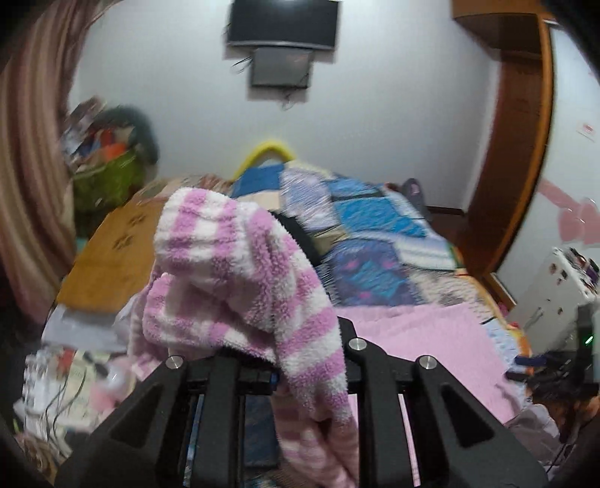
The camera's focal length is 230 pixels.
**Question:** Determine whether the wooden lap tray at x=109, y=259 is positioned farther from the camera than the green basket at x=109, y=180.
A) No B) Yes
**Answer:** A

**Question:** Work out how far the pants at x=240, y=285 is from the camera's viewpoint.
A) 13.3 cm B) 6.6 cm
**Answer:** B

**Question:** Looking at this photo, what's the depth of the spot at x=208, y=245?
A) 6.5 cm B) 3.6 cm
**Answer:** A

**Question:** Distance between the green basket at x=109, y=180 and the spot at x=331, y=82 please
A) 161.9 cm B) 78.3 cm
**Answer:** A

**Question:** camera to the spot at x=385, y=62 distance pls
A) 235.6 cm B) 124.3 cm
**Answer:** B

